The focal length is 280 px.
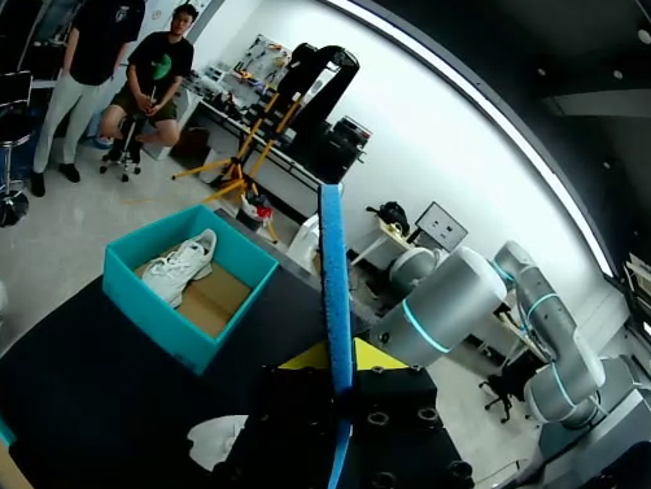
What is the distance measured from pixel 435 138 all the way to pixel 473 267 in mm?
2922

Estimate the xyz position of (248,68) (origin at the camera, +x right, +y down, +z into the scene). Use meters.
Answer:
(-0.991, -2.137, 2.764)

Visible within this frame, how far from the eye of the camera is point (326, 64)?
1811 mm

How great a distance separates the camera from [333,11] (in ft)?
7.801

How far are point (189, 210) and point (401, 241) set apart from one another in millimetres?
2234

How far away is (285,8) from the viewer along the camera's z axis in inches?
95.29

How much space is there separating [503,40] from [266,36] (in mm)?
2752

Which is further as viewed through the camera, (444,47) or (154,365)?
(444,47)

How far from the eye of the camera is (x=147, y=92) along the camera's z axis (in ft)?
5.213

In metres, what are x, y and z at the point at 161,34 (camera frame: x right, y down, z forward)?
(-1.317, -1.583, 1.352)

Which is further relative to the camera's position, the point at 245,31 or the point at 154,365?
the point at 245,31

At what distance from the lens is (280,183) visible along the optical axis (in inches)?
129.13

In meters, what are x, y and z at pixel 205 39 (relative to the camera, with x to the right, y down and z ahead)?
(-1.439, -2.310, 2.268)

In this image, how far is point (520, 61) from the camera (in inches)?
73.17

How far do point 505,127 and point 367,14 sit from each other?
6.215ft

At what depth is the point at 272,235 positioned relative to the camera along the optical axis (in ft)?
9.020

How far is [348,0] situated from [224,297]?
9.455 ft

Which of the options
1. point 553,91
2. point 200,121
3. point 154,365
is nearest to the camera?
point 154,365

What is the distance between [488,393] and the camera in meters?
2.618

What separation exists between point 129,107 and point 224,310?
1.935 m

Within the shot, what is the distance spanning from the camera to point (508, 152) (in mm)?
2622

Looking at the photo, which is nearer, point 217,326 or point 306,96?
point 217,326

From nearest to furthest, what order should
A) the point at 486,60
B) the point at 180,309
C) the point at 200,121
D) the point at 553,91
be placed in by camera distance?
the point at 180,309 < the point at 553,91 < the point at 486,60 < the point at 200,121
